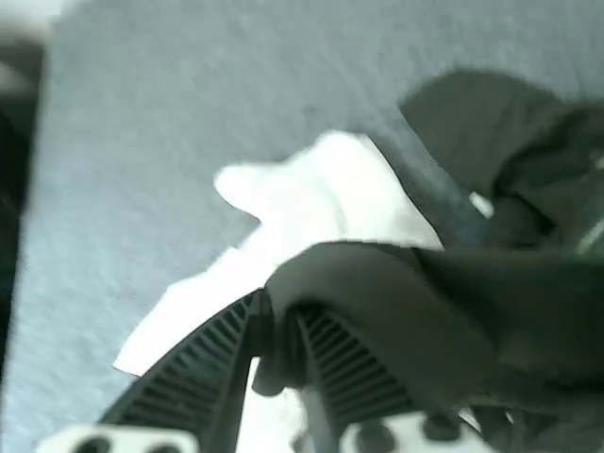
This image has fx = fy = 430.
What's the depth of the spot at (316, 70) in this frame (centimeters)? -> 32 cm
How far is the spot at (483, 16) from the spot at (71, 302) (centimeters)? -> 39 cm
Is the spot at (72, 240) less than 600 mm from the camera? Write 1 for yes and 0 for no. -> 1
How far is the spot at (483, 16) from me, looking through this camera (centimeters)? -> 27 cm
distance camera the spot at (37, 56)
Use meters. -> 0.51 m
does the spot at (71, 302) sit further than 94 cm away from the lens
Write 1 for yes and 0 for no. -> 0
